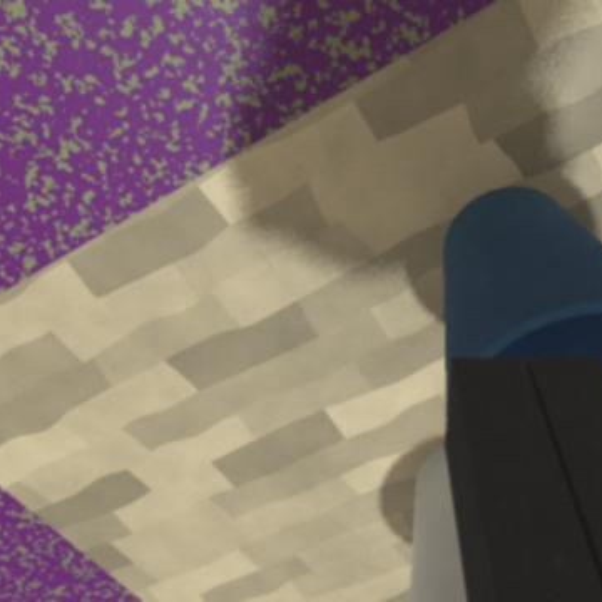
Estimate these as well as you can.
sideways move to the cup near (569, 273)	Right 0.023 meters.
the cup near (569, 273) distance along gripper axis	0.050 meters.
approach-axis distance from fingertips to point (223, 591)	0.129 meters.
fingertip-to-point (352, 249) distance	0.138 meters.
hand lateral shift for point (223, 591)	Left 0.105 meters.
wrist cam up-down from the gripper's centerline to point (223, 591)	Down 0.236 meters.
